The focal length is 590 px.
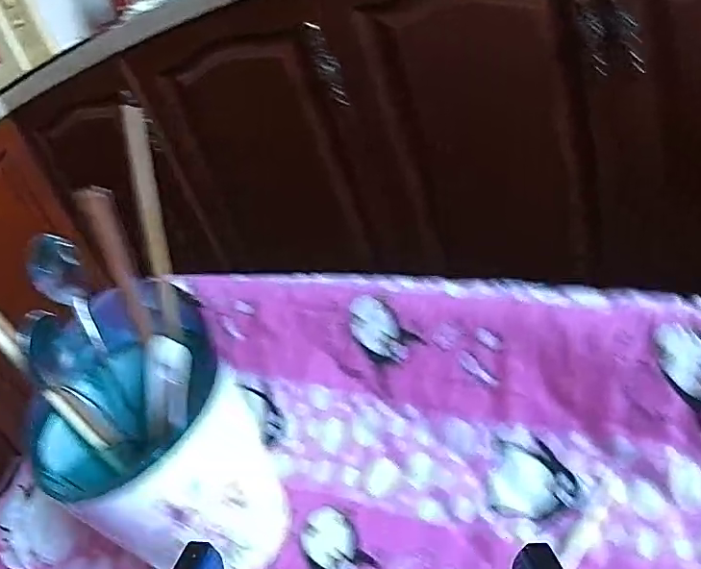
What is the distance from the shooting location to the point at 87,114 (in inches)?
43.55

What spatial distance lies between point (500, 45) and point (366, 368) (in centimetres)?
60.6

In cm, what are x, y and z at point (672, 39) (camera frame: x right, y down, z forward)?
(42.1, -35.3, 67.0)

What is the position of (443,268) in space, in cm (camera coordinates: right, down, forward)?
(16.8, -3.1, 107.1)

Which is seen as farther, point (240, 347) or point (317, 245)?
point (317, 245)

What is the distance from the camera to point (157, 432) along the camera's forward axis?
0.25 metres

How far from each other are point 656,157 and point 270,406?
0.70 meters

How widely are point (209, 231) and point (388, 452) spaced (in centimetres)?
94.6

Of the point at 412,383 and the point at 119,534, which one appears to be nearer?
the point at 119,534

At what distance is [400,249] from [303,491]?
0.77 meters

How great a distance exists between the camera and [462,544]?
0.28 meters

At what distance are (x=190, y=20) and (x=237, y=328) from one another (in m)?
0.70

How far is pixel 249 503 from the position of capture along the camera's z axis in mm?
288

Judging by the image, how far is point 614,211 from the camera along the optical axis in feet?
2.85

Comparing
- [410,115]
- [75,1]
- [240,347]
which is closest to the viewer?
[240,347]

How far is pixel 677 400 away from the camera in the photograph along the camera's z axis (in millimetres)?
268

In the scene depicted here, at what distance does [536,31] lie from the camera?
746 millimetres

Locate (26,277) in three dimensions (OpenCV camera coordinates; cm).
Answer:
(-72.7, -4.6, 120.3)

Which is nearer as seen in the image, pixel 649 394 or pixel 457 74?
pixel 649 394

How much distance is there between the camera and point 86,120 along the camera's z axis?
43.93 inches

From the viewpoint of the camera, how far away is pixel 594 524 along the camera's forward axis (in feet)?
0.85

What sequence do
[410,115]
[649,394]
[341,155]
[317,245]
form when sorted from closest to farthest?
[649,394] < [410,115] < [341,155] < [317,245]

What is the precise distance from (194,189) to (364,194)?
35.4 cm
